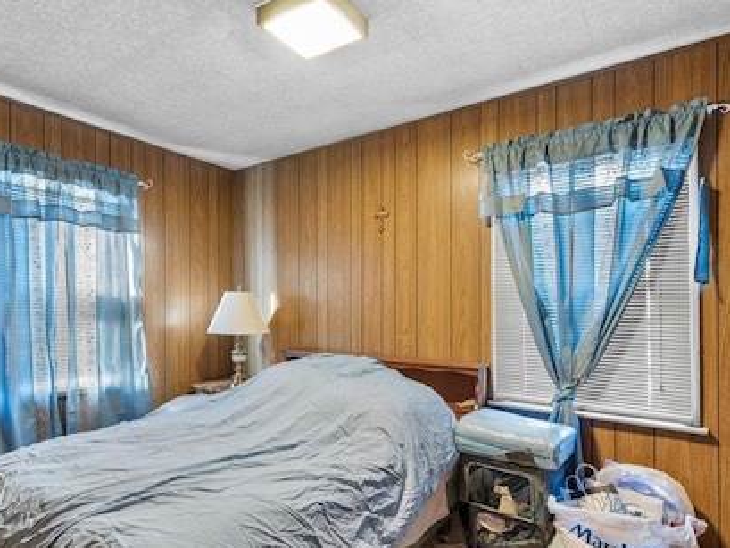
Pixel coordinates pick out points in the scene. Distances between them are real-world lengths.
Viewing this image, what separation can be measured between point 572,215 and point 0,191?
3.23 metres

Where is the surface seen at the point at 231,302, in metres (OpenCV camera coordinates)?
(-1.06, 0.23, 3.55)

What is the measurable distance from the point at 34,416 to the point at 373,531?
225 centimetres

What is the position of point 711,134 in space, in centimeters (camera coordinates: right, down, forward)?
(161, -64, 245)

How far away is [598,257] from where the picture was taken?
8.50ft

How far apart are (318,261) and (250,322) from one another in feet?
2.31

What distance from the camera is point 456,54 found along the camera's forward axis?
8.19ft

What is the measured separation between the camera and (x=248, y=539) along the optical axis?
133 centimetres

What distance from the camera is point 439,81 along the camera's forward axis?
2767 millimetres

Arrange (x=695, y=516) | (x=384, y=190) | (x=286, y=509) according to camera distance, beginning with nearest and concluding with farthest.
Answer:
(x=286, y=509) → (x=695, y=516) → (x=384, y=190)

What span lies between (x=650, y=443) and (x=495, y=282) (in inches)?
44.6

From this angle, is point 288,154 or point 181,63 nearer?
point 181,63

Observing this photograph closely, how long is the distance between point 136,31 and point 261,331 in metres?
2.09

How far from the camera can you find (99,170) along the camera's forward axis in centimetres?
311

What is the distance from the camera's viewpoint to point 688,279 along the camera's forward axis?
2.44 m

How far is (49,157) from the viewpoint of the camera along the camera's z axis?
2.85m

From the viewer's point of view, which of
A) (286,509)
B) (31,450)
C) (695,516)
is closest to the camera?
(286,509)

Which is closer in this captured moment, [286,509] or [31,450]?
[286,509]

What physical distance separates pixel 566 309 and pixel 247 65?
6.98 ft

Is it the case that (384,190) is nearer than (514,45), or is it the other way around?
(514,45)

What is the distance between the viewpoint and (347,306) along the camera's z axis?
3.49 m

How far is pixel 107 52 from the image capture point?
7.58ft

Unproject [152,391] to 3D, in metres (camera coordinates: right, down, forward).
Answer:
(-1.66, 0.92, 3.43)
